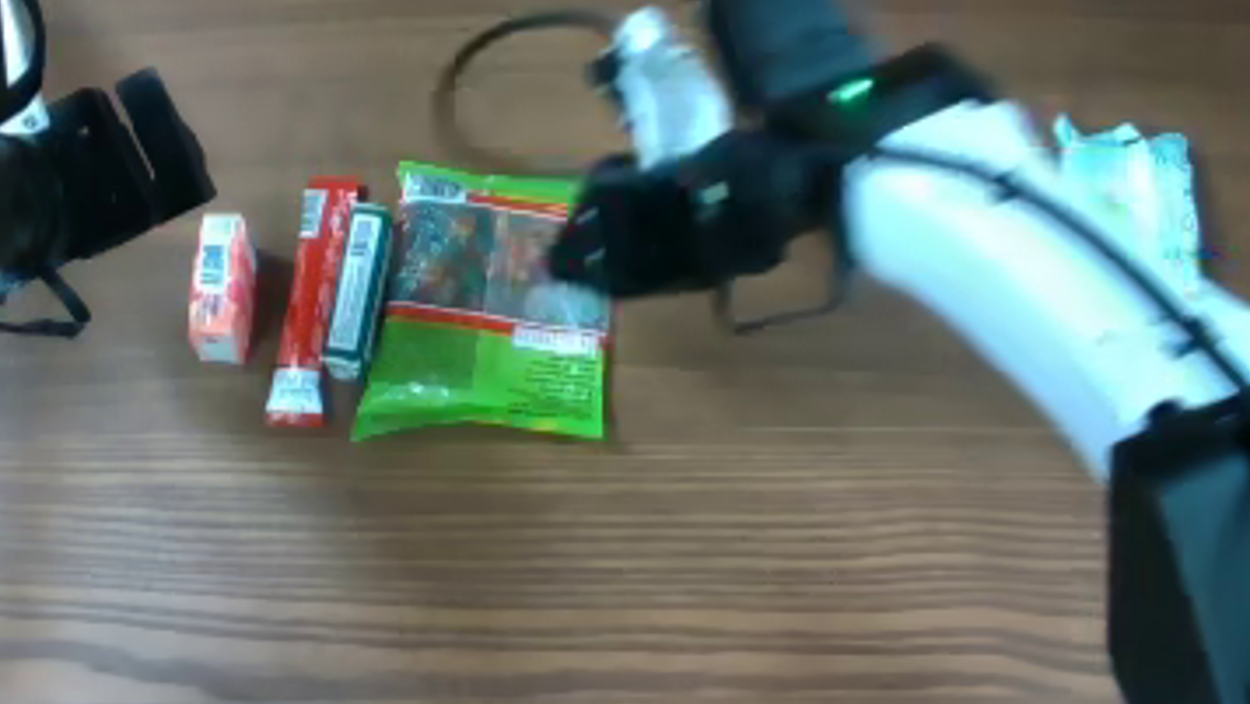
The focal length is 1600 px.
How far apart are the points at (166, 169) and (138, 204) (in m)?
0.026
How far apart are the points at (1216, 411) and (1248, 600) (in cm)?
5.5
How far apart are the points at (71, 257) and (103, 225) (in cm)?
2.1
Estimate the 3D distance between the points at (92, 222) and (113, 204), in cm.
1.3
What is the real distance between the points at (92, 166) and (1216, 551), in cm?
48.3
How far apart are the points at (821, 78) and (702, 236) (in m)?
0.105
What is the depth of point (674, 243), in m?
0.765
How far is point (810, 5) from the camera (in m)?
0.679
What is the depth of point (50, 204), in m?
0.667
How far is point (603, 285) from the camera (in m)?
0.799
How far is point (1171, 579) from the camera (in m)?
0.454
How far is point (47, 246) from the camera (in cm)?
67.9
